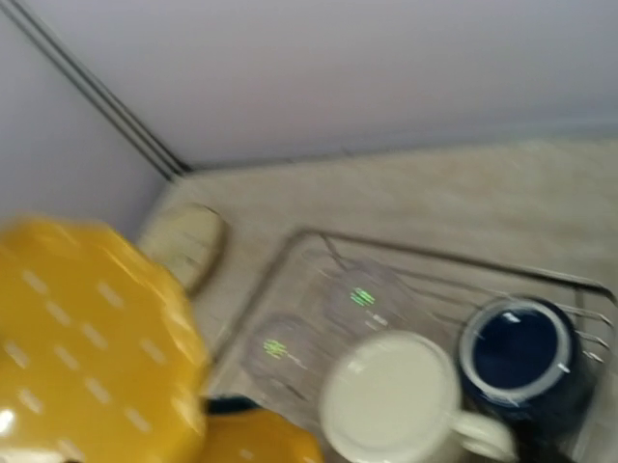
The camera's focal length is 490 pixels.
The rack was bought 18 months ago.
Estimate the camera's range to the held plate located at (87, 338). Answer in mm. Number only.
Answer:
257
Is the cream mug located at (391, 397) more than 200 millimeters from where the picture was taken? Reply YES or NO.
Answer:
YES
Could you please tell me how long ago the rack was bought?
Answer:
The rack was bought 18 months ago.
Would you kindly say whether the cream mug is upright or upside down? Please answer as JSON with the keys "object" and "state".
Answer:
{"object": "cream mug", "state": "upside down"}
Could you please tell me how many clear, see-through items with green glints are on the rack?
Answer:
There are two clear items with green glints on the rack.
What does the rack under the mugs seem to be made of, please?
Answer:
Metal wire
